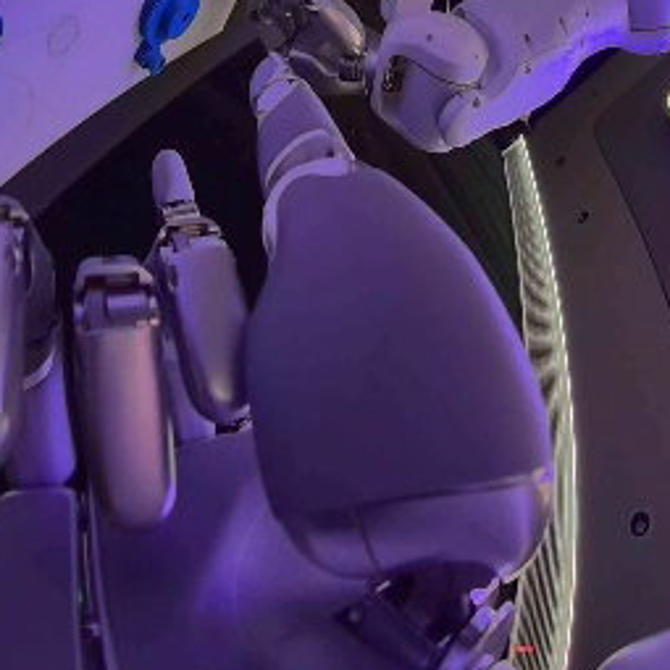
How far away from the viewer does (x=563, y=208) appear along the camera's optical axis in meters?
2.101

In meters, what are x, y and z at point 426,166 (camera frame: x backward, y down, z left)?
(-1.553, -0.603, -0.445)

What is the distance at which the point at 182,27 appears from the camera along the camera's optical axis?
0.209 metres

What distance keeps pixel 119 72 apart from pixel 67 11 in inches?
4.11

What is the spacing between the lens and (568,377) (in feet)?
5.244

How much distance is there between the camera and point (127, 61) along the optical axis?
206 millimetres

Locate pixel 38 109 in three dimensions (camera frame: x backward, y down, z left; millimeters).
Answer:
(-146, -103, 182)

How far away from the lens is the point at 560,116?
8.173 ft

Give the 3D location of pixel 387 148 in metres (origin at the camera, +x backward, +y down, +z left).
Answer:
(-1.335, -0.586, -0.226)

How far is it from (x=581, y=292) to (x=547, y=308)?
8.09 inches

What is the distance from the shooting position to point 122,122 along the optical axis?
288mm

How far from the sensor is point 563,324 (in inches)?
69.16

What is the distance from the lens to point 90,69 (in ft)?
0.557

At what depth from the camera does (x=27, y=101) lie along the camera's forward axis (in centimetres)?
13.2

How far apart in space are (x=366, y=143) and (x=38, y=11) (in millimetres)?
1254

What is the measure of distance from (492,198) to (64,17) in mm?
2433

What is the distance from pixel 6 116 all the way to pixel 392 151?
4.591 feet
